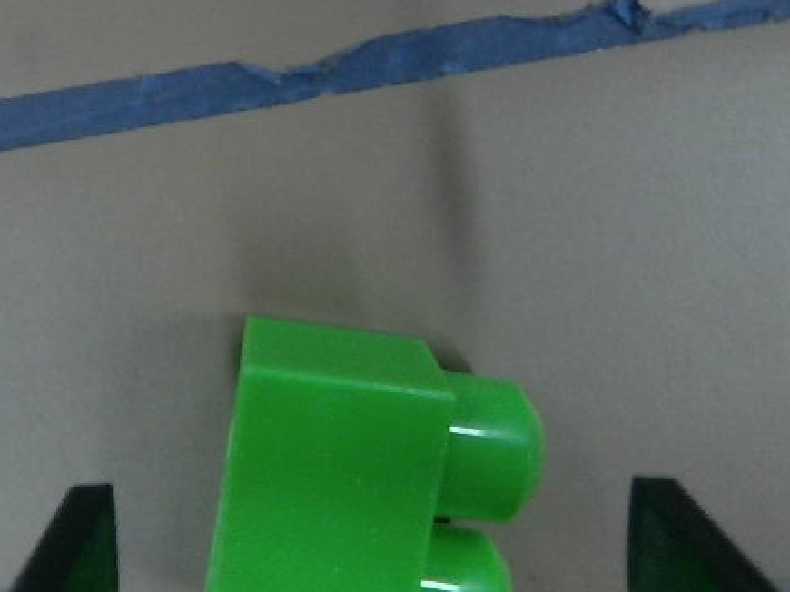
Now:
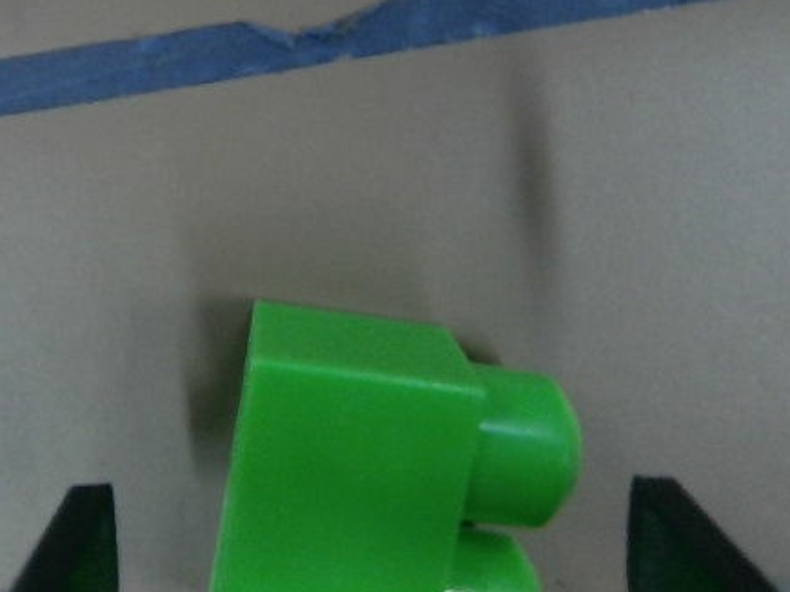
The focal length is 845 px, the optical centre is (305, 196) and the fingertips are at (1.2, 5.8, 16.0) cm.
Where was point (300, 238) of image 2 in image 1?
[288, 259]
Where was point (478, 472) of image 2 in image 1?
[449, 471]
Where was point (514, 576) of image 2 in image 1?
[486, 568]
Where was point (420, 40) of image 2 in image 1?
[395, 78]
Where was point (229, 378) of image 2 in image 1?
[223, 387]
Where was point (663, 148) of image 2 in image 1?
[618, 174]
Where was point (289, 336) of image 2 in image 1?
[278, 348]
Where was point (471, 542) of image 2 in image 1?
[445, 536]
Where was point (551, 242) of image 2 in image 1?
[517, 261]
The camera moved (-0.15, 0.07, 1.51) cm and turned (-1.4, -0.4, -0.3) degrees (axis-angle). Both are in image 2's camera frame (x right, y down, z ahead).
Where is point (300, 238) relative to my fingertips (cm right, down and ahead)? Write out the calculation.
Same point in image 1: (288, 259)
Lens distortion: small
With the camera's turn undone = (288, 259) rotated by (1.4, 0.4, 0.3) degrees = (294, 238)
Shift in x = 294 - 300 = -6 px, too small to triangulate
Depth by eye ≈ 15.9 cm
Right of the camera = (x - centre x) * depth / focal length = (300 - 305) * 15.9 / 845 = -0.1 cm
Down from the camera = (y - centre y) * depth / focal length = (238 - 196) * 15.9 / 845 = 0.8 cm
From the fingertips = (right, down, depth) - fingertips = (-0.1, 0.8, 15.9) - (1.2, 5.8, 16.0) = (-1.3, -5.0, -0.1) cm
If I closed now, would that point be between the fingertips? no
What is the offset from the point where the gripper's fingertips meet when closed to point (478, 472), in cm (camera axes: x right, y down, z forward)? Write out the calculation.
Same point in image 1: (449, 471)
Lens distortion: small
With the camera's turn undone = (449, 471) rotated by (1.4, 0.4, 0.3) degrees = (453, 449)
Shift in x = 453 - 478 = -25 px
Pixels from centre = 453 - 305 = 148 px
Depth = (focal length * move right - pixels from centre * move ahead) / shift = (845 * (-0.15) - 148 * 1.51) / (-25) = (-126.75 - 223.48) / (-25) = -350.23 / (-25) = 14.0 cm
Right of the camera = (x - centre x) * depth / focal length = (478 - 305) * 14.0 / 845 = 2.9 cm
Down from the camera = (y - centre y) * depth / focal length = (472 - 196) * 14.0 / 845 = 4.6 cm
From the fingertips = (right, down, depth) - fingertips = (2.9, 4.6, 14.0) - (1.2, 5.8, 16.0) = (1.7, -1.2, -2.0) cm
If I closed now, would that point be between the fingertips? maybe
